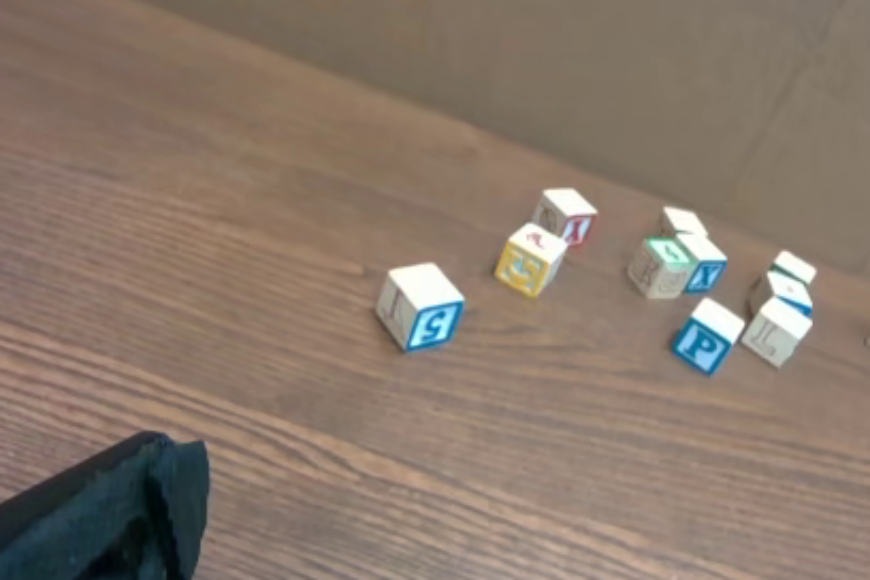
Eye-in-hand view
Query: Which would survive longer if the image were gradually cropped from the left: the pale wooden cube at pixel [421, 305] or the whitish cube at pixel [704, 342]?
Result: the whitish cube
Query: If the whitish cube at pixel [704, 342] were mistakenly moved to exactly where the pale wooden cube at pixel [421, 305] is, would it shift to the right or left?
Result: left
